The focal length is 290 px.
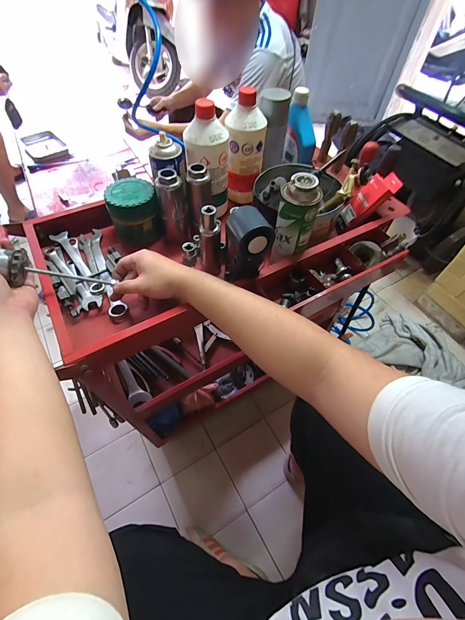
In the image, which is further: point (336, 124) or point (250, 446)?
point (250, 446)

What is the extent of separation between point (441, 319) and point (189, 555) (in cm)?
138.4

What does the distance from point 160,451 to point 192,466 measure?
0.405ft

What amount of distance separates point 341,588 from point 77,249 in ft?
2.21

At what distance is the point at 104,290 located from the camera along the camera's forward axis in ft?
1.76

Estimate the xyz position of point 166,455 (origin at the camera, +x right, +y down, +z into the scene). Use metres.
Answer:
(-0.225, 0.495, 0.995)

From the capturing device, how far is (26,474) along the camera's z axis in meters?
0.25

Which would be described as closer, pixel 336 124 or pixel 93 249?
pixel 93 249

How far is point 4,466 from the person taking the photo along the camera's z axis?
0.826ft

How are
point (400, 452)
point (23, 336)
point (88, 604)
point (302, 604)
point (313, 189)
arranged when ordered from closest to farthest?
point (88, 604) < point (400, 452) < point (302, 604) < point (23, 336) < point (313, 189)

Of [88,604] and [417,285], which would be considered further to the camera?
[417,285]

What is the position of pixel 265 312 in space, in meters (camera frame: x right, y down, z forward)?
(0.044, 0.003, 0.385)

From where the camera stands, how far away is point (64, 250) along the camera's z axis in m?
0.60

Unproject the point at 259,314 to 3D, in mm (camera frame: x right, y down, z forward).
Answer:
(35, 6, 386)

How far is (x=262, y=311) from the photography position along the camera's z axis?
0.39 m

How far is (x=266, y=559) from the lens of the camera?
0.85m

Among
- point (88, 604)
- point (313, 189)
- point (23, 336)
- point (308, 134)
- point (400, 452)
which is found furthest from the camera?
point (308, 134)

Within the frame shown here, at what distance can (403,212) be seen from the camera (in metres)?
0.63

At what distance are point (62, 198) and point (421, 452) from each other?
1828 mm

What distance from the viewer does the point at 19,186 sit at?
162.9cm

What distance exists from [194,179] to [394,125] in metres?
1.07

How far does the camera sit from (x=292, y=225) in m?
0.50

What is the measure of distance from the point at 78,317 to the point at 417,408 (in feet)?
1.67
